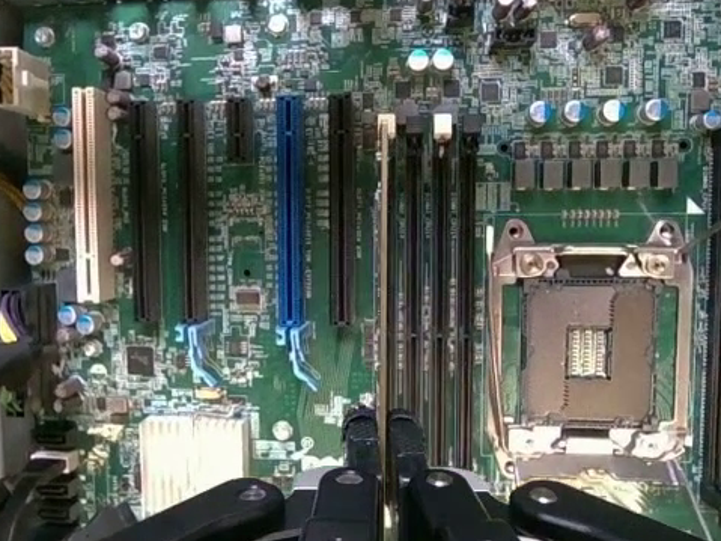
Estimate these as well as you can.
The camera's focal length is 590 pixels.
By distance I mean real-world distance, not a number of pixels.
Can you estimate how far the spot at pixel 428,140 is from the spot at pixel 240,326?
107 millimetres

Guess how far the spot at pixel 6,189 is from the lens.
236 millimetres

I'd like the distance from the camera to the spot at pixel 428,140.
232 millimetres

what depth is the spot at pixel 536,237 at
235 millimetres

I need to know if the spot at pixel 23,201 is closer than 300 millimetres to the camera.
yes

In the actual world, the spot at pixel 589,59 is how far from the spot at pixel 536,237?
71 millimetres

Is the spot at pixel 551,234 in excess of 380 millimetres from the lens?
no

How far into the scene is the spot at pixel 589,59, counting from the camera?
228 millimetres

